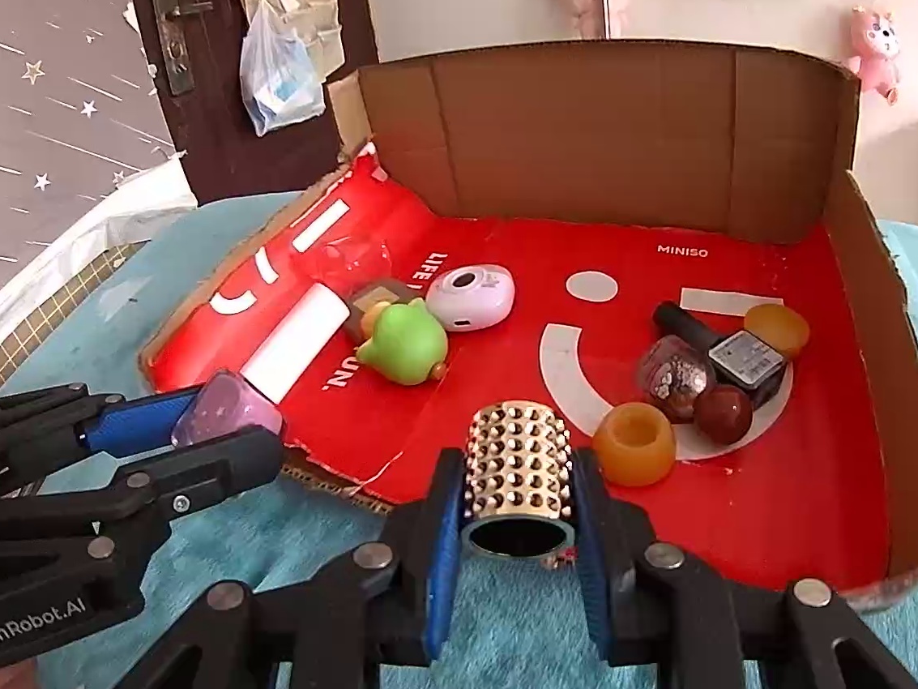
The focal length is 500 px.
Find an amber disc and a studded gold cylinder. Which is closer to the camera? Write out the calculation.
Amber disc: pixel (778, 331), depth: about 23.2 cm
Studded gold cylinder: pixel (518, 472), depth: about 10.3 cm
Comparison: 10.3 < 23.2
Answer: studded gold cylinder
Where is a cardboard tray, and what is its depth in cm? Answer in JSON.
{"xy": [911, 343], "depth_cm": 13.9}
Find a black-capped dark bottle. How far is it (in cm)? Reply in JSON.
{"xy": [737, 355], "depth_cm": 21.8}
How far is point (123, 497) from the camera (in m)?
0.09
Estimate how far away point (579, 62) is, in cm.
28.6
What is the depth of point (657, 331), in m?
0.27
